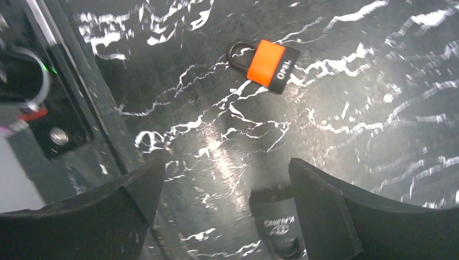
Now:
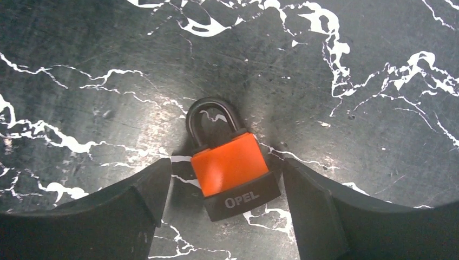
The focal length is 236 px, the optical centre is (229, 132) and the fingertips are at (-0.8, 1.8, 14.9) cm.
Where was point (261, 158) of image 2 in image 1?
[277, 45]
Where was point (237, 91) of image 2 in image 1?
[240, 31]
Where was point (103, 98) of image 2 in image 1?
[187, 92]
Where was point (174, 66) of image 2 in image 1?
[203, 48]
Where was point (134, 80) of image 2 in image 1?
[192, 71]
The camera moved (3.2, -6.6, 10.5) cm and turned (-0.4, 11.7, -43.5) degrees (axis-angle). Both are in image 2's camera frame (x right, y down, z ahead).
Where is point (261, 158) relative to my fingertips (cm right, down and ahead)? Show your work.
In image 1: (277, 45)
Lens distortion: small
Without the rotation = (277, 45) rotated by (0.4, -11.7, 43.5) degrees = (278, 85)
Disparity in y = 85 - 158 = -73 px
Pixels from centre = 85 - 132 = -47 px
Depth = (focal length * move down - pixels from centre * move ahead) / disparity = (236 * (-6.6) - (-47) * 10.5) / (-73) = (-1557.6 - (-493.5)) / (-73) = -1064.1 / (-73) = 14.6 cm
Right of the camera = (x - centre x) * depth / focal length = (261 - 229) * 14.6 / 236 = 2.0 cm
Down from the camera = (y - centre y) * depth / focal length = (158 - 132) * 14.6 / 236 = 1.6 cm
Offset = (right, down, depth) - fingertips = (2.0, 1.6, 14.6) - (-0.8, 1.8, 14.9) = (2.8, -0.2, -0.3) cm
Is that point where the fingertips would close? maybe
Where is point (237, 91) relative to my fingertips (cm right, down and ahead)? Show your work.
In image 1: (240, 31)
Lens distortion: small
Without the rotation = (240, 31) rotated by (0.4, -11.7, 43.5) degrees = (262, 49)
Disparity in y = 49 - 91 = -42 px
Pixels from centre = 49 - 132 = -83 px
Depth = (focal length * move down - pixels from centre * move ahead) / disparity = (236 * (-6.6) - (-83) * 10.5) / (-42) = (-1557.6 - (-871.5)) / (-42) = -686.1 / (-42) = 16.3 cm
Right of the camera = (x - centre x) * depth / focal length = (237 - 229) * 16.3 / 236 = 0.6 cm
Down from the camera = (y - centre y) * depth / focal length = (91 - 132) * 16.3 / 236 = -2.8 cm
Offset = (right, down, depth) - fingertips = (0.6, -2.8, 16.3) - (-0.8, 1.8, 14.9) = (1.4, -4.6, 1.4) cm
Is that point where the fingertips would close? no
